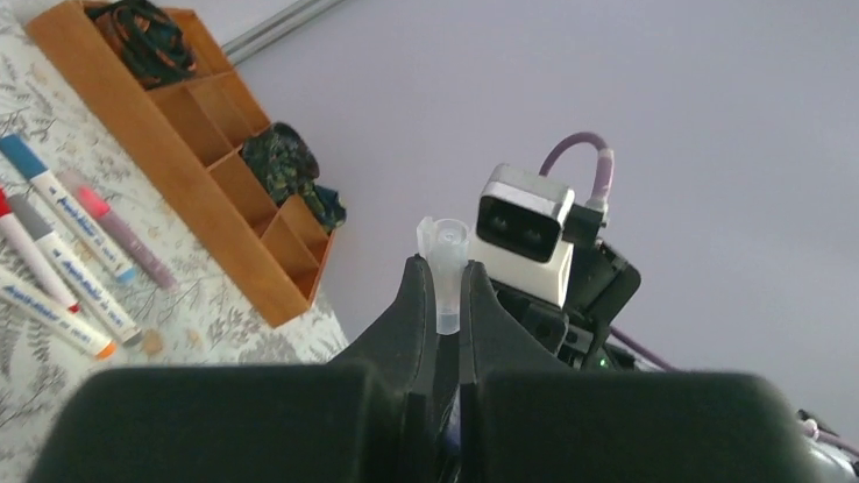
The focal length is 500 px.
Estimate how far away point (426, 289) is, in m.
0.117
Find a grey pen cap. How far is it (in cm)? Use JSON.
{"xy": [32, 221], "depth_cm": 31.8}
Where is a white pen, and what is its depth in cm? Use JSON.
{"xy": [100, 302], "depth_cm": 33.3}
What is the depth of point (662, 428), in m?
0.032
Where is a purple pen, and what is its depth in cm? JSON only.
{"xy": [90, 200], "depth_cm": 37.4}
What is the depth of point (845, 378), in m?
0.680
